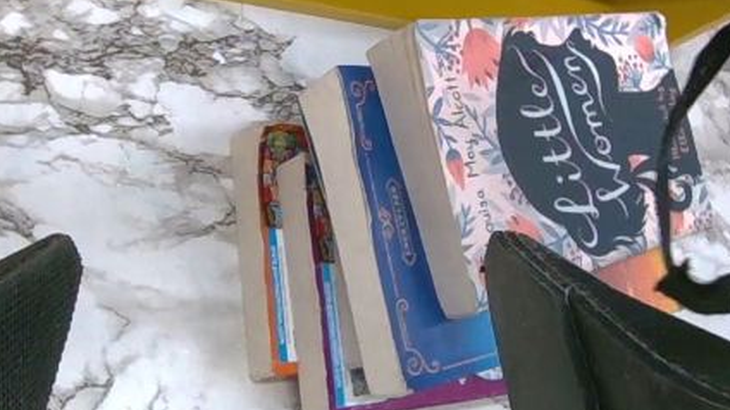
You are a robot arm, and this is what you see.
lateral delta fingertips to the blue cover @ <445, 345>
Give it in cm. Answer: That's 6.4cm right.
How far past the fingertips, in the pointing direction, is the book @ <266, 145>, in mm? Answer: Roughly 174mm.
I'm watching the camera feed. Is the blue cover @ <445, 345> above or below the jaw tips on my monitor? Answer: In the photo, the blue cover @ <445, 345> is below the jaw tips.
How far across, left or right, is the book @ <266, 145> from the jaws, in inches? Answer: 0.7in left or so.
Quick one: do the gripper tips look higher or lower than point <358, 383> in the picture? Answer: The gripper tips are higher in the picture.
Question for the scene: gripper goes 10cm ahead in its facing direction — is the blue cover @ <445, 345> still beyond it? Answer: No
